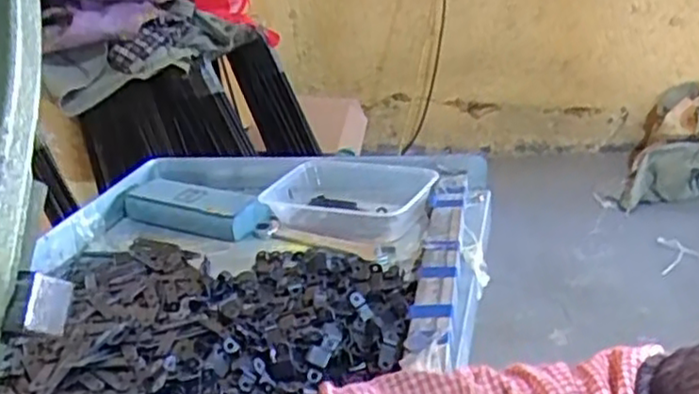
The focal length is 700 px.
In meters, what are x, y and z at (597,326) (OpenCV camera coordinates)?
(0.678, 0.354, 1.925)

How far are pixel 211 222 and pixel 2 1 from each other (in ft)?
1.57

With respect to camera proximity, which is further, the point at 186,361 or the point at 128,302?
the point at 128,302

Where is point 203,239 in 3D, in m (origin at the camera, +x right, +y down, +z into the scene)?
(-0.147, 0.043, 0.708)

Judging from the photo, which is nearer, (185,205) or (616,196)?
(185,205)

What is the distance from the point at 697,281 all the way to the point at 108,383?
77.54 inches

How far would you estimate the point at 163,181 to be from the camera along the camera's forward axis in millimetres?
787

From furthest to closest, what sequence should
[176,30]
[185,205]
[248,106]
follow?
[248,106]
[176,30]
[185,205]

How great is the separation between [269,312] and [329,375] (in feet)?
0.28

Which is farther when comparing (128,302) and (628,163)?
(628,163)

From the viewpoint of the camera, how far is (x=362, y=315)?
0.53m

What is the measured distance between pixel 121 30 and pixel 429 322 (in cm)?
121.0

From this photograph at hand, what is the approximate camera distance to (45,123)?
149.4 cm

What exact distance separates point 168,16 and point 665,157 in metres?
1.74

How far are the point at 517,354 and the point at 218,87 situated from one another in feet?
3.83

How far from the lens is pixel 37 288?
0.770 ft

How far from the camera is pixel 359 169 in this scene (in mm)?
755

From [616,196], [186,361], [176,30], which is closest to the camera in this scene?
[186,361]

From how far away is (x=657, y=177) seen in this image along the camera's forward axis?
2.41m

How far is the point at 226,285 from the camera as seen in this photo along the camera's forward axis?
1.976 ft

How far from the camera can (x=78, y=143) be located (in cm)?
171.9

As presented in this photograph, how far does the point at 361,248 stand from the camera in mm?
658

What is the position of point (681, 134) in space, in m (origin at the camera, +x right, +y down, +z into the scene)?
(1.142, -0.215, 2.424)
